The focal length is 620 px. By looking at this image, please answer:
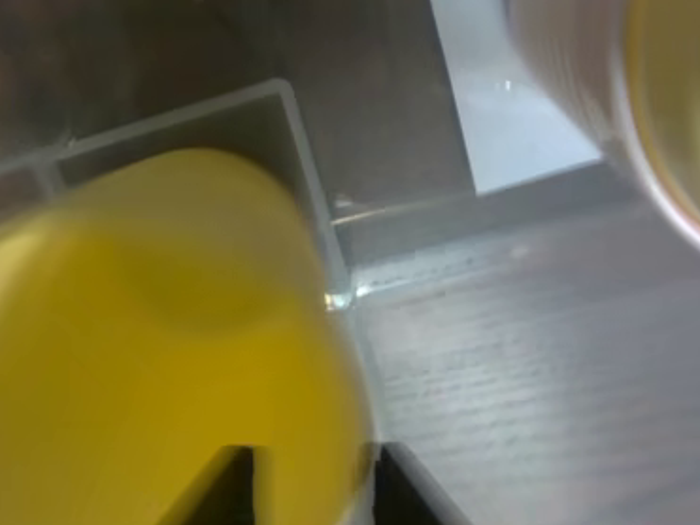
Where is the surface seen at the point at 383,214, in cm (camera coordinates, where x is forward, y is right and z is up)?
(18.2, 1.0, 1.4)

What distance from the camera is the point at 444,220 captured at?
0.184 meters

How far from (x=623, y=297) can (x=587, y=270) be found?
15 millimetres

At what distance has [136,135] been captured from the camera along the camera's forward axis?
171 millimetres

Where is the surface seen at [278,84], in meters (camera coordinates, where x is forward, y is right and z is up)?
(0.166, -0.020, 0.049)

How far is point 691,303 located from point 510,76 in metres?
0.094

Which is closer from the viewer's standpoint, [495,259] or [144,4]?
[144,4]

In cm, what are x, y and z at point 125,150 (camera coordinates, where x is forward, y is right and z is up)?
(17.2, -6.5, 3.3)

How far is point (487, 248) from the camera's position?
18.8cm

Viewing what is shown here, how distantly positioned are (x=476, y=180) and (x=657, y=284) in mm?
67

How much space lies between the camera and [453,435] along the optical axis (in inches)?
8.50

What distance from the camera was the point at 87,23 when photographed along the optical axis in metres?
0.159

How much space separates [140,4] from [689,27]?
5.39 inches

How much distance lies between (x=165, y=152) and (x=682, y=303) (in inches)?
6.44

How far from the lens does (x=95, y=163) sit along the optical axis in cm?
17.4

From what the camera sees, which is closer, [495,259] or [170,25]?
[170,25]

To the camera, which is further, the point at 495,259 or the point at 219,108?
the point at 495,259

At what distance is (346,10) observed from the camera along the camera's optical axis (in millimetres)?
160

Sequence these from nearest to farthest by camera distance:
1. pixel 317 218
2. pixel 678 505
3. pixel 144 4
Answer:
pixel 144 4
pixel 317 218
pixel 678 505

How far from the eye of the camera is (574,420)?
0.703 ft

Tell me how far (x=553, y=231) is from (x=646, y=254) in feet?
0.097

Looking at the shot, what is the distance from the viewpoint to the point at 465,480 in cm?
22.4

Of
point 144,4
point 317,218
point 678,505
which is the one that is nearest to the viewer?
point 144,4
